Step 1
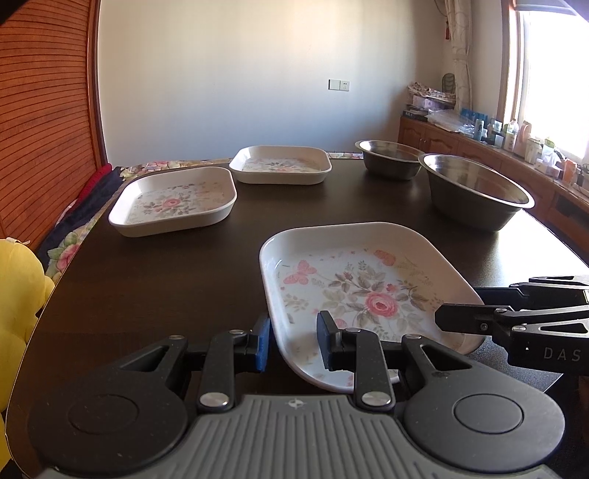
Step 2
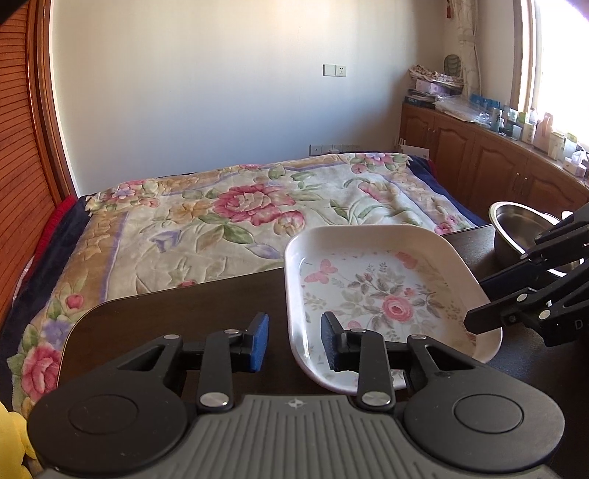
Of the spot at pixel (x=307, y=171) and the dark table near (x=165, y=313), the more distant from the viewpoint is the spot at pixel (x=307, y=171).
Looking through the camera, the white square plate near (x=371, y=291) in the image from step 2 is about 185 millimetres away.
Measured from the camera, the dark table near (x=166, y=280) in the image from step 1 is 198 millimetres away.
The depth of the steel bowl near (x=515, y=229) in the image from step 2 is 232 millimetres.
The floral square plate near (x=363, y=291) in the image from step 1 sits 180 millimetres from the camera.
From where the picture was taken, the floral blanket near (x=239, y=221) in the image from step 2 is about 759 millimetres away.
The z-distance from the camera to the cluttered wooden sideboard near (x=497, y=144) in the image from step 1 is 1287 millimetres.
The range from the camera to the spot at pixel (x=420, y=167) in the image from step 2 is 1092 millimetres.
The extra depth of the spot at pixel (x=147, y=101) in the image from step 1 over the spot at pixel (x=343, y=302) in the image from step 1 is 1384 millimetres.
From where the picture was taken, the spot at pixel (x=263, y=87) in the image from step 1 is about 1705 millimetres away.
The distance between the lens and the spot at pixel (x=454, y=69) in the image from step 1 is 1494 millimetres.
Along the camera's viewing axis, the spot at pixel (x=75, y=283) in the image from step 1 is 185 millimetres out.
